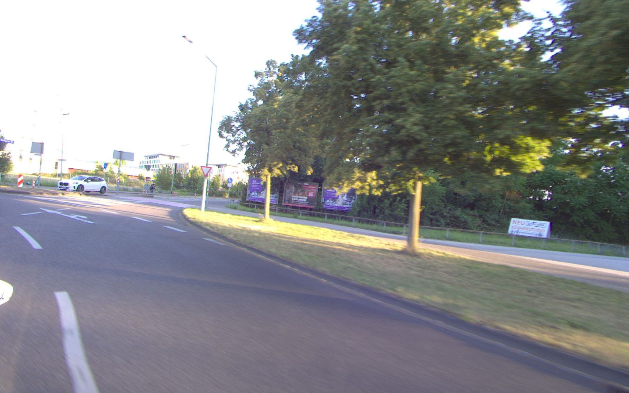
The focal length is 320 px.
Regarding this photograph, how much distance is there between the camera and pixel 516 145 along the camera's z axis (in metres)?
8.72

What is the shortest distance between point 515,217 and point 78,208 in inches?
1446

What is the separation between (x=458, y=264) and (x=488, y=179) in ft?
14.5

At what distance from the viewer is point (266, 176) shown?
54.7 feet

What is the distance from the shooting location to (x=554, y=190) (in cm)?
3536

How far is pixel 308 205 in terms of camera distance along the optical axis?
115 feet

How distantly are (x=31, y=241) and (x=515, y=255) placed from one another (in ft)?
61.1

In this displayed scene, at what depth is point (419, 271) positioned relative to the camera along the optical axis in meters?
9.38

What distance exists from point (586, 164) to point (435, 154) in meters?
4.21

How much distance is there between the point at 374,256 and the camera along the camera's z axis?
11.2m

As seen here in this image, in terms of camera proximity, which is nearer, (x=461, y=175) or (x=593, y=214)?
(x=461, y=175)

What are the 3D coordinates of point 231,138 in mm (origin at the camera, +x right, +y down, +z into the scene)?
(-4898, -3693, 18643)

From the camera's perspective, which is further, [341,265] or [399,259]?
[399,259]

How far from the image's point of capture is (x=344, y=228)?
21517 millimetres

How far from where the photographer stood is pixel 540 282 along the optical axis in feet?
32.4

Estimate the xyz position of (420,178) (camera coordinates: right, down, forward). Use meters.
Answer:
(3.75, -0.91, 11.55)

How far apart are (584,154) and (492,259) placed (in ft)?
20.3

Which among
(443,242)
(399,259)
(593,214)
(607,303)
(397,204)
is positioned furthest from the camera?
(593,214)

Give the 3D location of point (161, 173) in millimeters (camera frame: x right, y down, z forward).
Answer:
(-32552, -6527, 68254)

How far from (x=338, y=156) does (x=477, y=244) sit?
12221 millimetres

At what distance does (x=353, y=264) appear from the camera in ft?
27.6

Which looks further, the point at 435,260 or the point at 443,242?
the point at 443,242

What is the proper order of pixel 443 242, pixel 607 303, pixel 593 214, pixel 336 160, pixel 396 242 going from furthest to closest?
pixel 593 214
pixel 443 242
pixel 396 242
pixel 336 160
pixel 607 303
